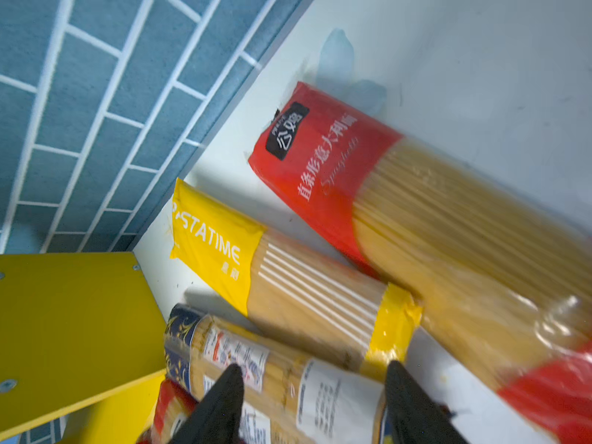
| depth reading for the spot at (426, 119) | 16cm. |
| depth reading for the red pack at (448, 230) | 12cm. |
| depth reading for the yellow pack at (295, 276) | 18cm. |
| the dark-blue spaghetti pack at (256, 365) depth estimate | 18cm. |
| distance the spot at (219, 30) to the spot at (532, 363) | 32cm. |
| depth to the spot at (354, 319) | 15cm. |
